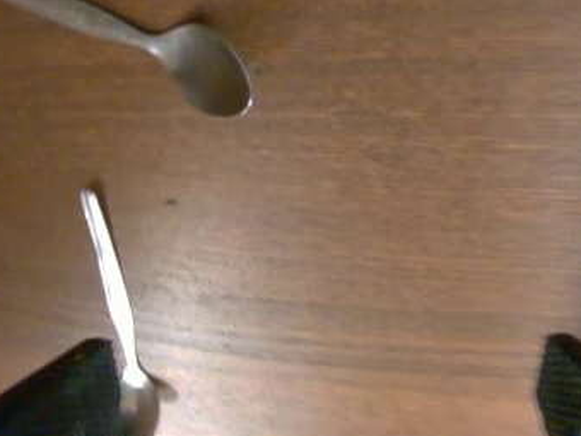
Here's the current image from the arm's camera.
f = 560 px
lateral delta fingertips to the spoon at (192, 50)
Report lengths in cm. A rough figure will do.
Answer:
Something like 5 centimeters to the left.
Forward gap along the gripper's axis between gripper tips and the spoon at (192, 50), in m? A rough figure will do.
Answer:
0.12 meters ahead.
